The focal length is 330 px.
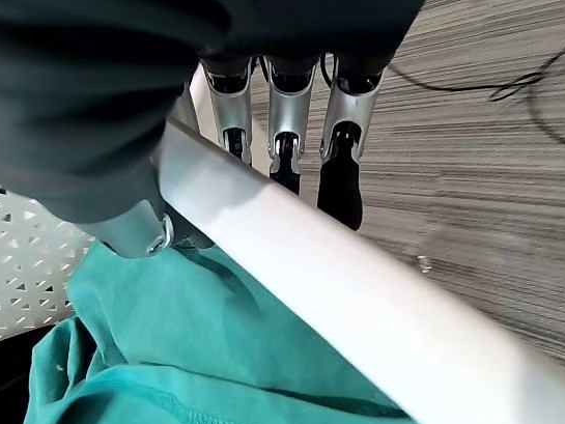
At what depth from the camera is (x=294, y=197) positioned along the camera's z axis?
8.5cm

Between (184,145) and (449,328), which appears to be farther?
(184,145)

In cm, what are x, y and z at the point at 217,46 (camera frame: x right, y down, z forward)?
(-1.3, -3.2, 6.4)

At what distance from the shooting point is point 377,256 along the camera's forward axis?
0.08 meters

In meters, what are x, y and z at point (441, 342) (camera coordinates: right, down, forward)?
(0.029, 0.024, 0.062)

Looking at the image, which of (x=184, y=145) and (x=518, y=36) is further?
(x=518, y=36)

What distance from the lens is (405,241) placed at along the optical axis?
2.590 ft

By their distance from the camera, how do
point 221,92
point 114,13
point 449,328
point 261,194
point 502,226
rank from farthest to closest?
point 502,226
point 221,92
point 261,194
point 449,328
point 114,13

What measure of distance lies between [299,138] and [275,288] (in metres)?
0.08

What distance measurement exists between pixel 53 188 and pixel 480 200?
0.80 m

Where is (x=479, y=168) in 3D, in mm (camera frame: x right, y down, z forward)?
(422, -93, 742)

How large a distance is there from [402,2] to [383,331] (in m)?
0.07

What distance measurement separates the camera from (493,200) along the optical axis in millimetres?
705

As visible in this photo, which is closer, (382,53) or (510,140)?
(382,53)

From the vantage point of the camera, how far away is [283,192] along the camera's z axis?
0.09 meters

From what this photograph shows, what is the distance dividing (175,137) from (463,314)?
8.4 centimetres

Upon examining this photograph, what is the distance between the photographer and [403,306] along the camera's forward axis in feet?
0.22

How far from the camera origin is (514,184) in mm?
691

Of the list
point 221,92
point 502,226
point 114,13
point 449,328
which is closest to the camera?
point 114,13

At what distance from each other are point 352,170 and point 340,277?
2.87 inches

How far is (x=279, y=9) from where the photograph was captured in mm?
64

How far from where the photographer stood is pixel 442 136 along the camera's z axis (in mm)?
812
